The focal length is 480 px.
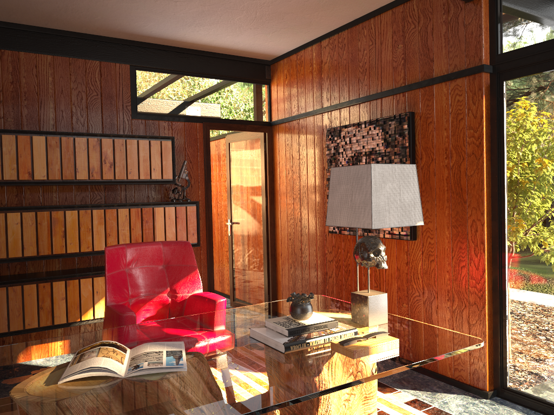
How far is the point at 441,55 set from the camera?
305 cm

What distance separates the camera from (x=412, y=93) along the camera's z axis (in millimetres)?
3262

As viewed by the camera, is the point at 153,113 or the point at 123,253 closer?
the point at 123,253

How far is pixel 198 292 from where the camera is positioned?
305 centimetres

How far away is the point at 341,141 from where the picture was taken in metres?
3.81

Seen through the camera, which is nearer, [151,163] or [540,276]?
[540,276]

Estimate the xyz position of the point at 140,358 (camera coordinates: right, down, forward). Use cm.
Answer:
(-50, 56, 177)

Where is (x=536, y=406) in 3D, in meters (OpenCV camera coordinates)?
(1.44, 1.11, 2.67)

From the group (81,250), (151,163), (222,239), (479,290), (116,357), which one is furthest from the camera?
(222,239)

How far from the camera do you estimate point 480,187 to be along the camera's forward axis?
2.85 meters

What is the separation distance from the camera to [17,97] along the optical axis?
3624mm

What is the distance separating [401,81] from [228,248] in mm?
3148

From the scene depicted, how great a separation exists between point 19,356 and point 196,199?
8.55ft

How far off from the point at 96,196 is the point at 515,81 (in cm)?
314

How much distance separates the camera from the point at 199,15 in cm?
353

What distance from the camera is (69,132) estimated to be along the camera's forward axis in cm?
354

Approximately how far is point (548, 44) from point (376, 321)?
5.70 feet

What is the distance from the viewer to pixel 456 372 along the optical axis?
304cm

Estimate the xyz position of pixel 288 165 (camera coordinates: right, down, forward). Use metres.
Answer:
(0.11, -0.40, 4.59)

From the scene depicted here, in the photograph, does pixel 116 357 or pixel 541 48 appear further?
pixel 541 48

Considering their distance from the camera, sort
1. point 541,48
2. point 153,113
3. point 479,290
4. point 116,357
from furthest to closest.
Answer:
point 153,113, point 479,290, point 541,48, point 116,357

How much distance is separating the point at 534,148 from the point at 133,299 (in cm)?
250

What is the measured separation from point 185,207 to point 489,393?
259 centimetres
